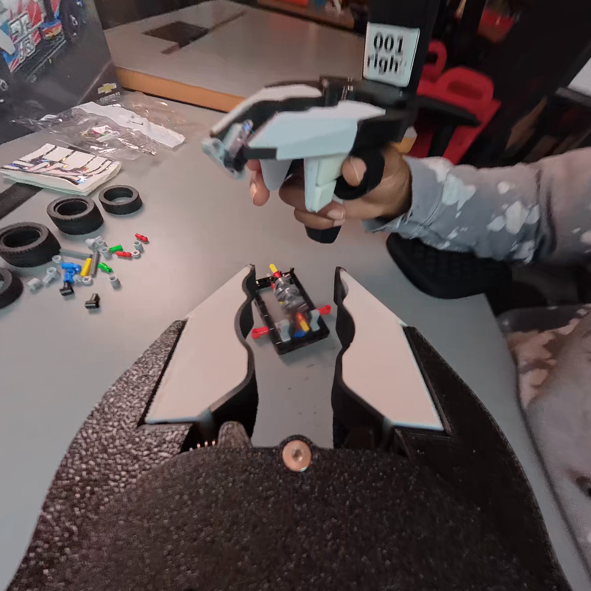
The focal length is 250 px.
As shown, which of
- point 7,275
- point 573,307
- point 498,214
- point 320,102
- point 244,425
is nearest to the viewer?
point 320,102

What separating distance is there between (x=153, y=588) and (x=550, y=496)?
0.306 metres

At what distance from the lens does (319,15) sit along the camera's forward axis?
185.8 cm

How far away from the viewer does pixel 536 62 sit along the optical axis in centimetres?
72.1

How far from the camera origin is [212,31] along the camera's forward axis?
0.768 metres

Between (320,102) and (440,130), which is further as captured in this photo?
(440,130)

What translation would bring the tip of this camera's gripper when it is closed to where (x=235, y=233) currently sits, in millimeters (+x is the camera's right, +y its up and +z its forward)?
(-76, 65, 166)

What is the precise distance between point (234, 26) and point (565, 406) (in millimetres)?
1299

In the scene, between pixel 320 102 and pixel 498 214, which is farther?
pixel 498 214

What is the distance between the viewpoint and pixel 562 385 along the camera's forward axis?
217 millimetres

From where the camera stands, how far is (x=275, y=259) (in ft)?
0.998

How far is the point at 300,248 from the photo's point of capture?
32.3cm

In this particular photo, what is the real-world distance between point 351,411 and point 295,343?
0.535 feet

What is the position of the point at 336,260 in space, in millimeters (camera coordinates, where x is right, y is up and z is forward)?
(53, 45, 320)

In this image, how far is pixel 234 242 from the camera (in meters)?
0.309

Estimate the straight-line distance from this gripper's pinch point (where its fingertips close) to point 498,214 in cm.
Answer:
29.0

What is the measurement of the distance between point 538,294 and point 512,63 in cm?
89.7

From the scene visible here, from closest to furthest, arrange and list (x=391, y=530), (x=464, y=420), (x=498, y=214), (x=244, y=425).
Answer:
(x=391, y=530) < (x=464, y=420) < (x=244, y=425) < (x=498, y=214)

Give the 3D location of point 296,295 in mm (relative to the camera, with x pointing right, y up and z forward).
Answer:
(1, 0, 241)

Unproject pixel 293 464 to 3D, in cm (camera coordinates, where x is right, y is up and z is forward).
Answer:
(0.0, -3.5, 5.2)

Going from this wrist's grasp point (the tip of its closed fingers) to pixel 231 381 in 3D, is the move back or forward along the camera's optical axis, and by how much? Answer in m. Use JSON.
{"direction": "back", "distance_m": 0.081}

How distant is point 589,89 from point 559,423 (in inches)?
25.73

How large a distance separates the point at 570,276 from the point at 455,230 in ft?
1.244

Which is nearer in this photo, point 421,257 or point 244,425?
point 244,425

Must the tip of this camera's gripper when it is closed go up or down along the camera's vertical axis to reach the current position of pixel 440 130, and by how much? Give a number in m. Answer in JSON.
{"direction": "up", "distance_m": 0.474}

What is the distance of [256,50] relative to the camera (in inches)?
28.46

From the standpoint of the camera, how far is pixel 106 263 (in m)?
0.259
